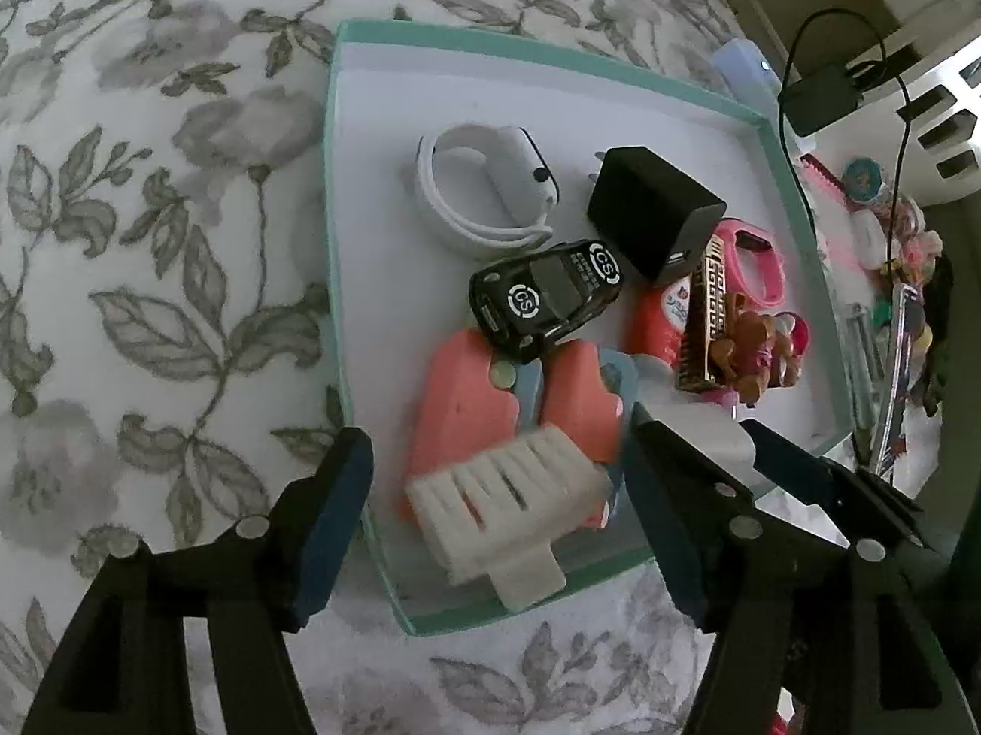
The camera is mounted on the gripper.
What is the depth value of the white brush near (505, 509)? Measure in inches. 5.0 in from the camera.
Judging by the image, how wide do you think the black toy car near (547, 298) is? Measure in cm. I'd estimate 3.0 cm.
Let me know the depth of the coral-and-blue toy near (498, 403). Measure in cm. Close to 15.2 cm.
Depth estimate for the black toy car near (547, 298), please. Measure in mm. It's about 151 mm away.
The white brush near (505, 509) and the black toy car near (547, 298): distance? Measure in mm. The distance is about 68 mm.
